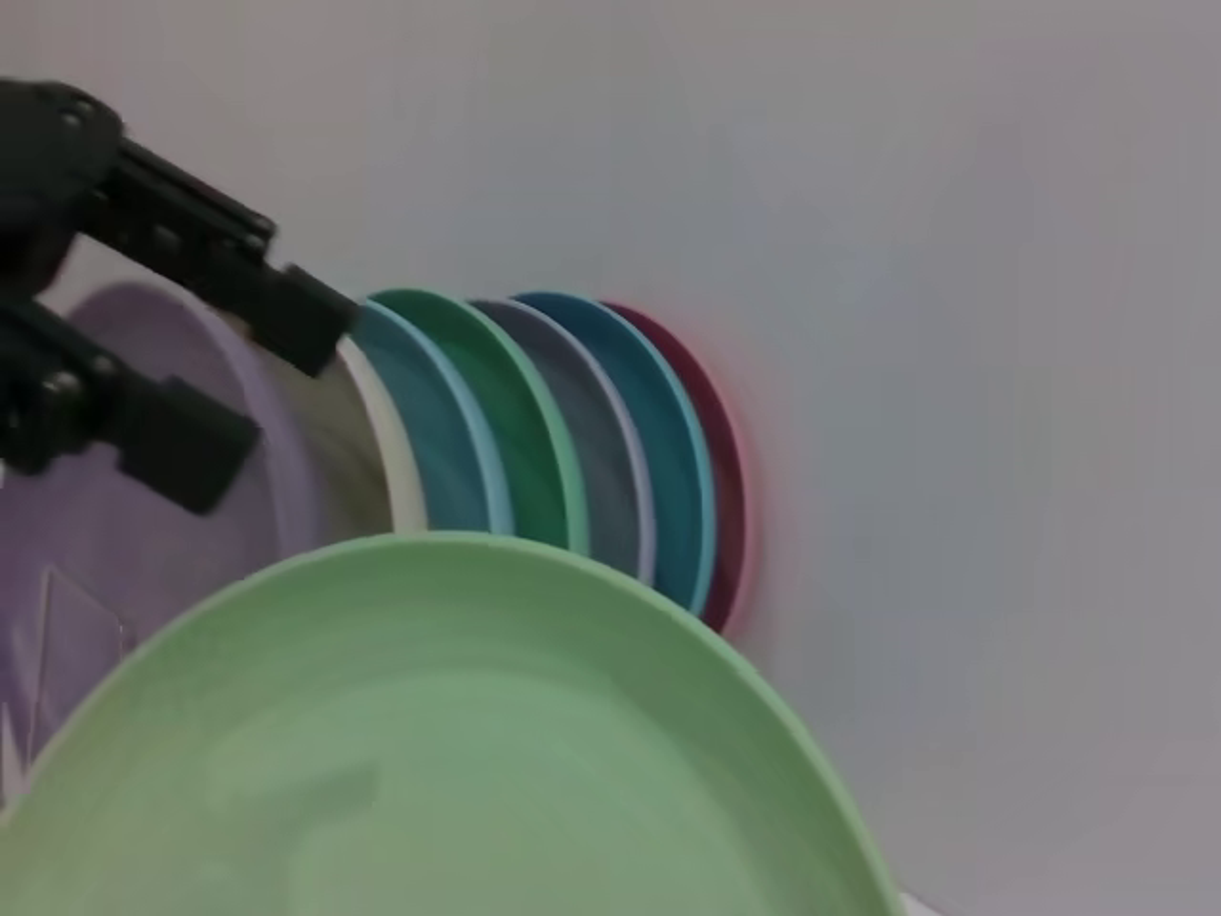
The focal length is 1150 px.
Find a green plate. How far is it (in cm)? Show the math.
Position in the image: (519, 405)
Opposite edges: (428, 292), (589, 549)
Span in the image = sqrt((589 - 428)^2 + (549 - 292)^2) = 303 px
Real span ≈ 10.9 cm
Distance = focal length * real span / span in the image = 1150 * 10.9 / 303 = 41.4 cm
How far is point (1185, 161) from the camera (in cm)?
34.1
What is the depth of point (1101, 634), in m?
0.383
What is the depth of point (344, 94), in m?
0.609
